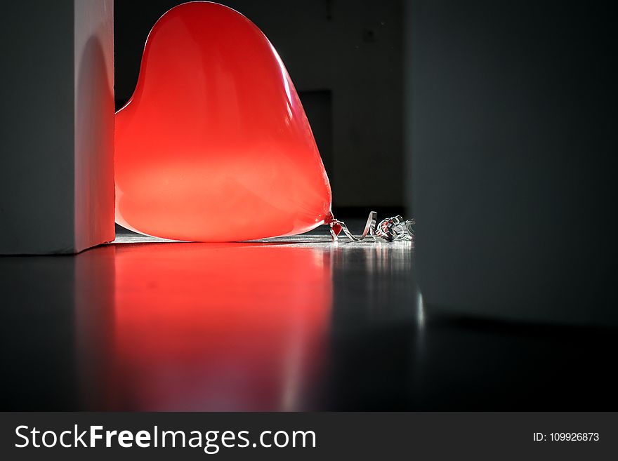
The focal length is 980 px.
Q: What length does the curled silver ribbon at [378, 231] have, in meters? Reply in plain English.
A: The longest side of the curled silver ribbon at [378, 231] is approximately 0.095 m.
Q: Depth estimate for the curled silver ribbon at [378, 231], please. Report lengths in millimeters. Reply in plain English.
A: The camera sees the curled silver ribbon at [378, 231] at a depth of 1121 mm.
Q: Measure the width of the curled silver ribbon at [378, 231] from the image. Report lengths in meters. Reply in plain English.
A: The width of the curled silver ribbon at [378, 231] is 0.034 m.
